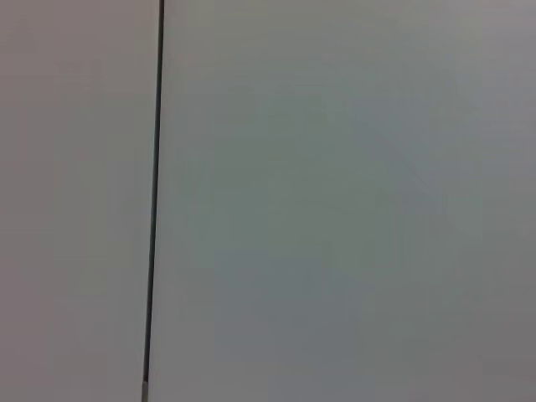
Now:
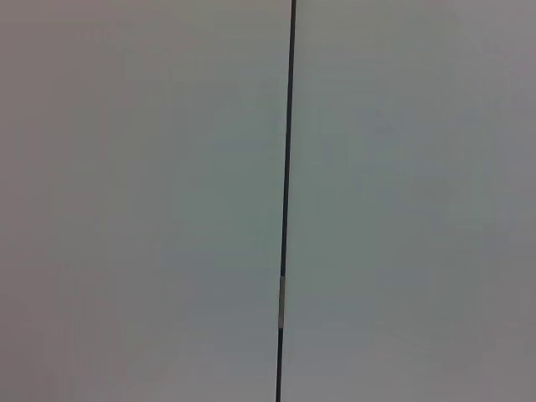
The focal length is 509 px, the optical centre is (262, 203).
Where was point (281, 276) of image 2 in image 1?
[144, 384]
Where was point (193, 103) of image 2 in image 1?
[44, 190]
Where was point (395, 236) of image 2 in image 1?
[268, 333]
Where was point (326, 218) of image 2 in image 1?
[194, 315]
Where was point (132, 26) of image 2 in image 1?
out of view
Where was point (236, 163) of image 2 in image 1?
[93, 257]
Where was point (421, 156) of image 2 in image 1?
[292, 246]
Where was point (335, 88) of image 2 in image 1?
[202, 175]
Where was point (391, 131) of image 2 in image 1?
[261, 220]
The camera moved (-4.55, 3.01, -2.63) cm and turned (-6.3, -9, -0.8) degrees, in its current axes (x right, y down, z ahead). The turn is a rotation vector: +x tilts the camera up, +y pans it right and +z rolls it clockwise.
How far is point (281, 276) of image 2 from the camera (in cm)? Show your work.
Match in image 1: (144, 384)
Lens distortion: small
Without the rotation = (144, 384) rotated by (6.3, 9, 0.8) degrees = (226, 319)
Parallax in x = 226 - 281 = -55 px
Pixels from centre = 226 - 262 = -36 px
Depth = (focal length * move right - pixels from centre * move ahead) / parallax = (509 * (-4.55) - (-36) * (-2.63)) / (-55) = (-2315.95 - 94.68) / (-55) = -2410.63 / (-55) = 43.8 cm
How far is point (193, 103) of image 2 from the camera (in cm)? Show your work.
Match in image 1: (44, 190)
Lens distortion: small
Without the rotation = (44, 190) rotated by (6.3, 9, 0.8) degrees = (133, 133)
Parallax in x = 133 - 193 = -60 px
Pixels from centre = 133 - 262 = -129 px
Depth = (focal length * move right - pixels from centre * move ahead) / parallax = (509 * (-4.55) - (-129) * (-2.63)) / (-60) = (-2315.95 - 339.27) / (-60) = -2655.22 / (-60) = 44.3 cm
